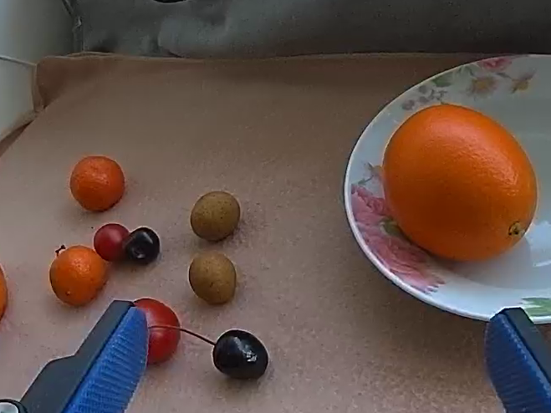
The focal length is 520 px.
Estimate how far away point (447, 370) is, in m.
0.20
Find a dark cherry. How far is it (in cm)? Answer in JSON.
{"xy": [241, 354], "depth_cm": 21.3}
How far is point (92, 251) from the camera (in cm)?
29.3
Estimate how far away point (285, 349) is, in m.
0.23
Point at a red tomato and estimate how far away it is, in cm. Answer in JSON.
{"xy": [162, 339], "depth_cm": 23.4}
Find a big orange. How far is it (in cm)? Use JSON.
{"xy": [459, 181], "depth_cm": 20.1}
